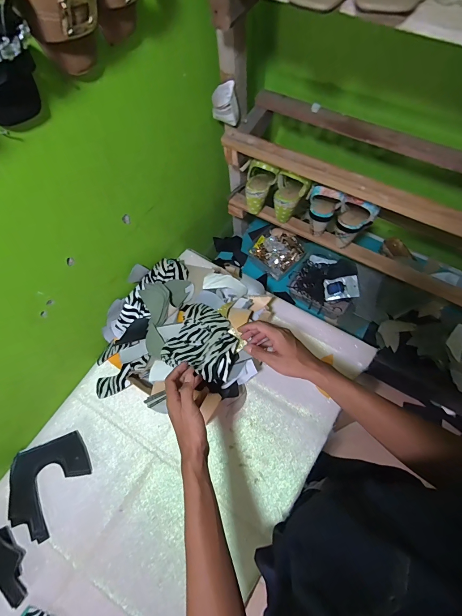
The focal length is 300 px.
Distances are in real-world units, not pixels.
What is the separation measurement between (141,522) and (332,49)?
3.875ft

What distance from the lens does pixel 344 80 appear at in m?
0.761

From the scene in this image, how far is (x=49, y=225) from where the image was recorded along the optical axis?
52.1 cm

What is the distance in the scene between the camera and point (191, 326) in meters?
0.693

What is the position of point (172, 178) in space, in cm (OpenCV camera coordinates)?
(-14.6, -32.1, 73.2)

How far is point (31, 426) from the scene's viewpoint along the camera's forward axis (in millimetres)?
736

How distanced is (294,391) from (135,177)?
0.620m

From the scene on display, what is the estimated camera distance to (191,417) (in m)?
0.435

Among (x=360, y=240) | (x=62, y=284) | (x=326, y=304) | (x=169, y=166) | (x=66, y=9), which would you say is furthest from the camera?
(x=360, y=240)

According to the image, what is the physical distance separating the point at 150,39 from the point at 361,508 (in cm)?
73.9

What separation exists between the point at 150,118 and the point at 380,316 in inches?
32.03

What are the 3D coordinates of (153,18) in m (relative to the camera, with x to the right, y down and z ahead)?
(-0.122, -0.457, 0.466)

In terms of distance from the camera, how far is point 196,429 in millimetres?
431

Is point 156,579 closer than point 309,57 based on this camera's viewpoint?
Yes

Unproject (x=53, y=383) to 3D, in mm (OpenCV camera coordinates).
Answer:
(-444, 190, 739)

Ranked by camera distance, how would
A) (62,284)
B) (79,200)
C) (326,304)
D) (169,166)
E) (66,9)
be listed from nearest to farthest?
(66,9) → (79,200) → (62,284) → (169,166) → (326,304)

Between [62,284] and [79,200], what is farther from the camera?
[62,284]

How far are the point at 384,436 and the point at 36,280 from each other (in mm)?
640

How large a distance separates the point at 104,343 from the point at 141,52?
24.70 inches

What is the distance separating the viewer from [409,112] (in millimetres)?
750

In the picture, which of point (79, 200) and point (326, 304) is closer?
point (79, 200)

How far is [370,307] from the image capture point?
915mm

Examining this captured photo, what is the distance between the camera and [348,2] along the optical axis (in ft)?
1.268
